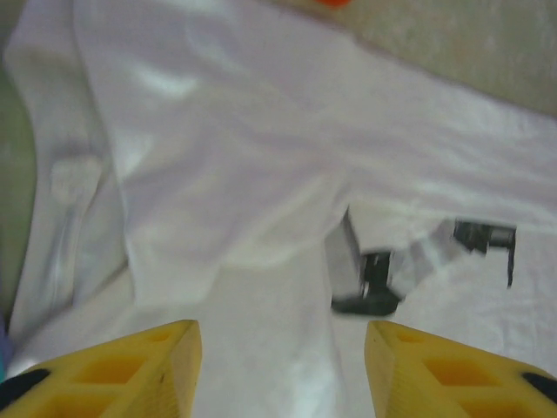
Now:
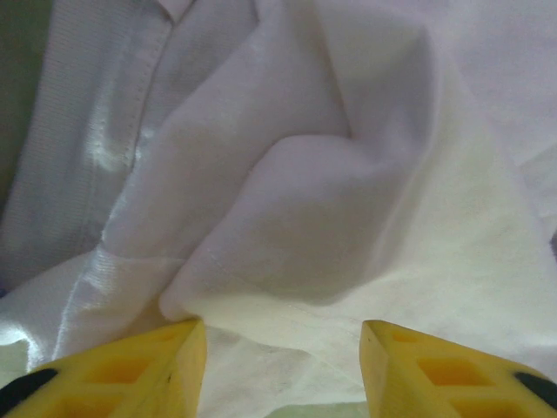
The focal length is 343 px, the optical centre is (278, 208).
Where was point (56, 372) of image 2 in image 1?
on the gripper
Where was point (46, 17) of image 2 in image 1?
[27, 227]
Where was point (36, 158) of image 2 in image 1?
[26, 286]
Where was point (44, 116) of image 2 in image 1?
[29, 266]
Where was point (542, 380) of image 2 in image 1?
on the gripper
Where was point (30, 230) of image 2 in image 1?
[25, 320]
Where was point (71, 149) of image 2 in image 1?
[42, 278]
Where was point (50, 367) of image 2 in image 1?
on the gripper
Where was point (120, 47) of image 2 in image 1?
[60, 229]
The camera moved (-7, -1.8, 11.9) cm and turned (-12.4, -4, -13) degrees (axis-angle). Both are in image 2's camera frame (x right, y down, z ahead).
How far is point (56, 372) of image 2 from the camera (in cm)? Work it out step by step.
Same point in image 1: it moves with the camera, so can't triangulate
Depth by eye ≈ 6.4 cm
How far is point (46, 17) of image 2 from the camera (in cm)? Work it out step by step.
Same point in image 1: (27, 227)
Lens distortion: small
With the camera's turn undone = (27, 227) rotated by (12.4, 4, 13) degrees = (66, 100)
Parallax in y = 100 - 17 = 83 px
Pixels from centre = 100 - 208 = -108 px
Depth = (focal length · move down - pixels from centre · move ahead) / parallax = (343 · (-1.8) - (-108) · 11.9) / 83 = (-617.4 - (-1285.2)) / 83 = 667.8 / 83 = 8.0 cm
